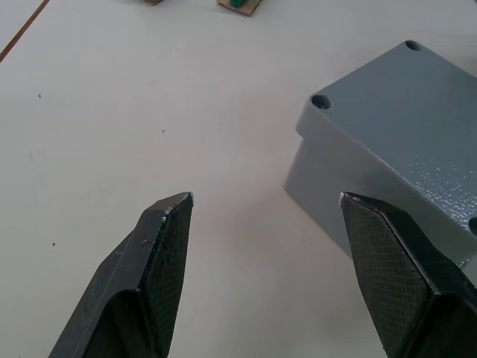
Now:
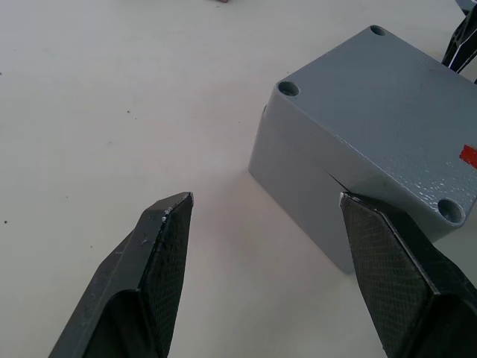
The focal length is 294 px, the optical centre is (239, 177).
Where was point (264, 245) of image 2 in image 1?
[305, 265]
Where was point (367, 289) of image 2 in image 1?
on the gripper
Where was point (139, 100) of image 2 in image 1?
[173, 117]
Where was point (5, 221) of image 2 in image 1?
[51, 242]
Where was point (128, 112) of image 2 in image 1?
[163, 129]
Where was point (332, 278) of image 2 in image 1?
hidden
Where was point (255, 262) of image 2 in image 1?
[298, 282]
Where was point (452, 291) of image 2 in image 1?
on the gripper
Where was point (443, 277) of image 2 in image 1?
on the gripper
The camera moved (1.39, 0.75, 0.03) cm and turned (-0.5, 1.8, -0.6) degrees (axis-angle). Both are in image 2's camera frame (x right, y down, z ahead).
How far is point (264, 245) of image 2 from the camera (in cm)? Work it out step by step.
In image 1: (305, 265)
Lens distortion: small
With the camera's turn undone = (305, 265) rotated by (0.5, -1.8, 0.6) degrees = (294, 262)
Disparity in x = 294 - 264 = 30 px
Pixels from centre = 294 - 239 = 55 px
Depth = (focal length × move right - pixels from centre × move ahead) / disparity = (294 × 1.39 - 55 × 0.03) / 30 = (408.66 - 1.65) / 30 = 407.01 / 30 = 13.6 cm
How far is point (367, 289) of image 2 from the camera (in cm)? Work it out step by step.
In image 1: it moves with the camera, so can't triangulate
Depth by eye ≈ 7.7 cm
